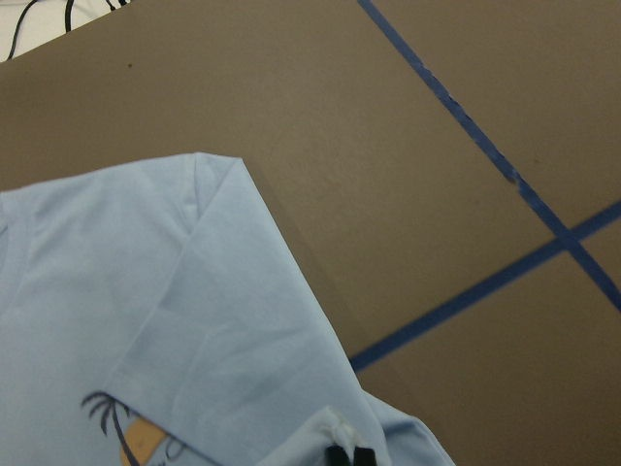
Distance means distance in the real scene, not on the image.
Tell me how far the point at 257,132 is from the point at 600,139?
245 millimetres

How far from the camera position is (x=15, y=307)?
318 millimetres

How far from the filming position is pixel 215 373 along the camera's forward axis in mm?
275

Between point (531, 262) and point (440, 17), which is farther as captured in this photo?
point (440, 17)

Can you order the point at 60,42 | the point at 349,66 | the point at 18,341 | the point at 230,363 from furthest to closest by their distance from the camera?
the point at 60,42
the point at 349,66
the point at 18,341
the point at 230,363

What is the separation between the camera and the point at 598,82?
326 millimetres

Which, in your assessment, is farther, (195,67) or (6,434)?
(195,67)

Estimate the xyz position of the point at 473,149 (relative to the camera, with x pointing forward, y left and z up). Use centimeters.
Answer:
(31.8, -11.4, 5.8)

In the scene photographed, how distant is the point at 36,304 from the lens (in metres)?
0.316

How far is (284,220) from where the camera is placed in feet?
1.033

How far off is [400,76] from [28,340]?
0.333 metres

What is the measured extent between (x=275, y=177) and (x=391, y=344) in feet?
0.476

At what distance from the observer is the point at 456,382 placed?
0.258 meters

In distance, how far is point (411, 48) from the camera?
363mm

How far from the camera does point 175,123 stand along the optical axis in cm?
36.7

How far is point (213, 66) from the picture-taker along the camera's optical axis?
386 mm

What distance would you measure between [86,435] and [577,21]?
0.459 m

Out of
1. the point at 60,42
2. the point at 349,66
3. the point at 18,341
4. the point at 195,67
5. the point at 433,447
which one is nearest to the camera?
the point at 433,447

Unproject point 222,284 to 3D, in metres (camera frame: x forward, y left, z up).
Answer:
(0.299, 0.059, -0.036)

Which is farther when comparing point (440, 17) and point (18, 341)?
point (440, 17)

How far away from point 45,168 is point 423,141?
30.2 centimetres

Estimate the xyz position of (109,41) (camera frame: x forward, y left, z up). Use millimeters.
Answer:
(417, 189, 177)

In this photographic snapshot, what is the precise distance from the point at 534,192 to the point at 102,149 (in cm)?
33.0
